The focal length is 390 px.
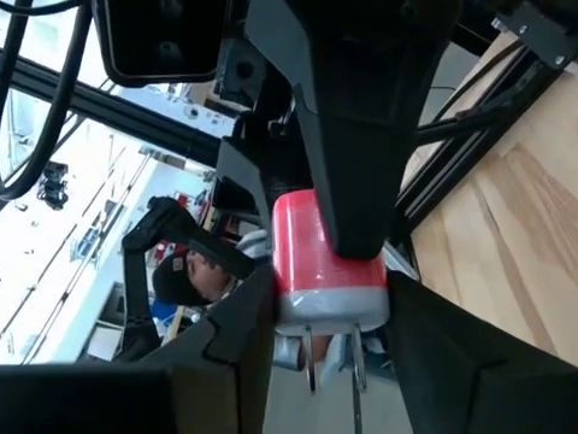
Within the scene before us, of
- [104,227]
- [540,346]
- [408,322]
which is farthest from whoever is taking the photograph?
[104,227]

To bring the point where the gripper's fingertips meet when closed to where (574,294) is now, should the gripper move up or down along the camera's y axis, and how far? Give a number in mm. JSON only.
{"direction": "down", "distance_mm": 51}

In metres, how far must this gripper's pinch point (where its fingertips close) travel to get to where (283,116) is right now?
0.089

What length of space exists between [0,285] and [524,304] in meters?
4.381

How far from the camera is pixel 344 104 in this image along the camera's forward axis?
0.332 ft

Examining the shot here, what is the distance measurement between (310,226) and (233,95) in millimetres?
94

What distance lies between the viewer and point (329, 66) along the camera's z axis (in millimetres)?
102

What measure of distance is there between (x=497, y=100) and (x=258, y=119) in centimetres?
44.0

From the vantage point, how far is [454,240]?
524 mm

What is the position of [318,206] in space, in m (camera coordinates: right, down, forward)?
(0.008, -0.003, 0.101)

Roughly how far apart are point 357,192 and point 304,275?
24mm

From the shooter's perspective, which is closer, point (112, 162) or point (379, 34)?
point (379, 34)

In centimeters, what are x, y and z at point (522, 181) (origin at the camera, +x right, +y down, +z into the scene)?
(27.1, -4.1, 44.8)

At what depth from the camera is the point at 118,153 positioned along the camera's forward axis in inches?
175.68

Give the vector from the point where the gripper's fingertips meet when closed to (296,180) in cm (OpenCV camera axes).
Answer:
(-0.9, -3.3, 4.3)

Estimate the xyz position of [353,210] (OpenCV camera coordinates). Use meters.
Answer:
(0.016, -0.002, 0.095)

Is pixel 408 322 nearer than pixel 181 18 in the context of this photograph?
Yes

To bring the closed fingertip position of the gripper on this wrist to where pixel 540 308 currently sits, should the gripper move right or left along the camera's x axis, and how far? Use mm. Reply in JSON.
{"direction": "right", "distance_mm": 230}

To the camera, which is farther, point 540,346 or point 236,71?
point 540,346

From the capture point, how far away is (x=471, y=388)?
0.061 metres

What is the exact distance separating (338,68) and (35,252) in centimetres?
449.6

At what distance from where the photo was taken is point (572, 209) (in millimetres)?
374

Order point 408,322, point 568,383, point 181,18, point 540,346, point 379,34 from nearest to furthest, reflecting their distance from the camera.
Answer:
point 568,383 → point 408,322 → point 379,34 → point 181,18 → point 540,346

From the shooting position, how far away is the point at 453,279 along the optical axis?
0.500 m

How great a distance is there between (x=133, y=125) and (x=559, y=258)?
53.1cm

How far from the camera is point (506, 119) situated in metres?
0.492

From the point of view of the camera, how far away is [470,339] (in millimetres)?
66
